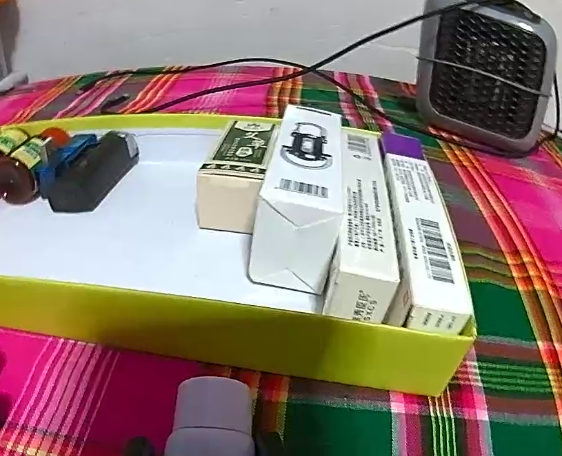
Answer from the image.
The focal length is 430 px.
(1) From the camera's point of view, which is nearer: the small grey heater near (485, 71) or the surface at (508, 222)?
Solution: the surface at (508, 222)
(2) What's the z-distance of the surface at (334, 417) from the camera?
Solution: 13.1 centimetres
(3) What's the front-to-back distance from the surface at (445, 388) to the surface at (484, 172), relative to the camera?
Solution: 15.9 centimetres
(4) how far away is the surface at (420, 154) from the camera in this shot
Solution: 21.3 centimetres
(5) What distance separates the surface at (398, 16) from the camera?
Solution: 60.4 centimetres
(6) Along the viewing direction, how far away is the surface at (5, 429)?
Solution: 11.3 centimetres
